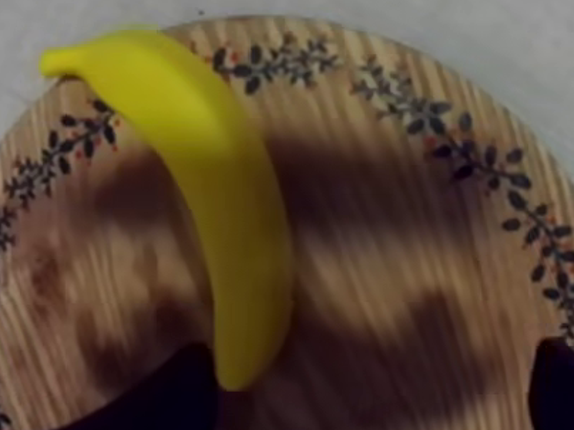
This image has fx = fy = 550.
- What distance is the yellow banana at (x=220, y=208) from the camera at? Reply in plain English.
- Roughly 7.5 inches from the viewpoint.
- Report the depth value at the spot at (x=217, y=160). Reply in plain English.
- It's roughly 7.4 inches from the lens.
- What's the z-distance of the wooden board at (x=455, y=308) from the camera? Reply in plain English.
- Estimated at 8.4 inches.
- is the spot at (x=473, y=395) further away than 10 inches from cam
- Nope
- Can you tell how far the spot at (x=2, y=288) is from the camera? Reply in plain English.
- Maybe 9.1 inches.
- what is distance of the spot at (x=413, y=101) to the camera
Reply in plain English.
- It's 8.0 inches away.
